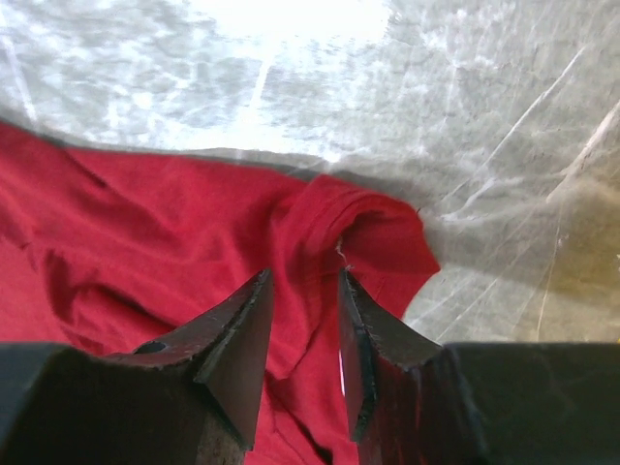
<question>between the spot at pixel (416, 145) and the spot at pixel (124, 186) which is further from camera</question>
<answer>spot at pixel (124, 186)</answer>
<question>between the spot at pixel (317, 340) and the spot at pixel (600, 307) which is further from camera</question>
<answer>spot at pixel (317, 340)</answer>
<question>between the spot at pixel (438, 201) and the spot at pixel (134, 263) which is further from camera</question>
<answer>spot at pixel (134, 263)</answer>
